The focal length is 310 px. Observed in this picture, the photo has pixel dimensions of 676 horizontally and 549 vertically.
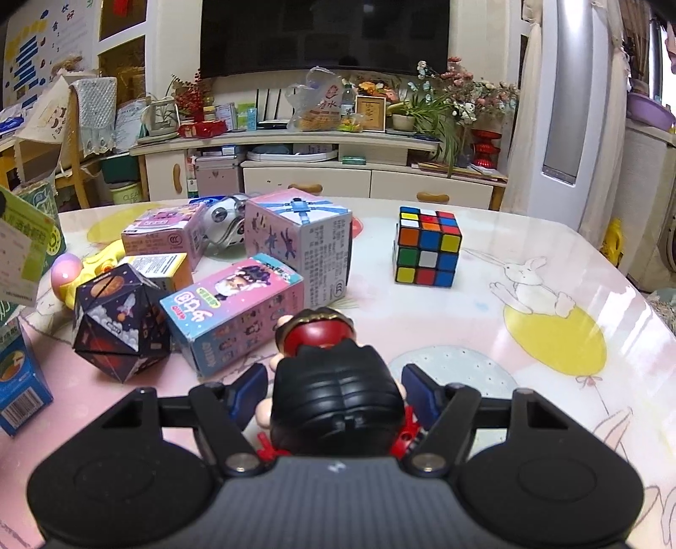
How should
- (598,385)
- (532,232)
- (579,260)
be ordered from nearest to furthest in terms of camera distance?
(598,385), (579,260), (532,232)

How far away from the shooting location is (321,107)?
994 mm

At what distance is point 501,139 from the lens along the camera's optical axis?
113.5 cm

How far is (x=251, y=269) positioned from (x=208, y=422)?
12.4 cm

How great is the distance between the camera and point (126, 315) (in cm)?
12.9

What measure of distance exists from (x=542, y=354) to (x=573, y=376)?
28mm

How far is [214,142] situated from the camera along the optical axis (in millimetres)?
1031

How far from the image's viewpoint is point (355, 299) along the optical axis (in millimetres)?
220

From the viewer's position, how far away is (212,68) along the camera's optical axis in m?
1.037

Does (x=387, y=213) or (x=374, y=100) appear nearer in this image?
(x=387, y=213)

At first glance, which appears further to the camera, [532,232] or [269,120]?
[269,120]

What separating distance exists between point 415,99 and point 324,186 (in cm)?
55.3

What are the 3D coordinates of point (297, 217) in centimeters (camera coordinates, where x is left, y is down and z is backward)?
(2.4, -4.6, -17.9)

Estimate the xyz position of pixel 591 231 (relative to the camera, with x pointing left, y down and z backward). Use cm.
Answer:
(-103.4, -26.3, -95.2)

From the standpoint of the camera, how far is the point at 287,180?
1.099m

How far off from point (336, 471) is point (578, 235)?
49.2 cm

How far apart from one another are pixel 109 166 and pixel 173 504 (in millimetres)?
1651

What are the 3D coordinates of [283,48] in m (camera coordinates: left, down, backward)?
(0.227, -1.031, -0.996)

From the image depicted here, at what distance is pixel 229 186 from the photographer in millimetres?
1112

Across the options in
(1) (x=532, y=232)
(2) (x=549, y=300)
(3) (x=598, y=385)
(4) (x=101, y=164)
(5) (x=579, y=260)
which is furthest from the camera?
(4) (x=101, y=164)

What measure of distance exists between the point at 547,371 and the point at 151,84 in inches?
69.31

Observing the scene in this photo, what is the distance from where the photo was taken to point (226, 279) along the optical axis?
0.173 meters

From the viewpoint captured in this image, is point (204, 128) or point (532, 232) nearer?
point (532, 232)
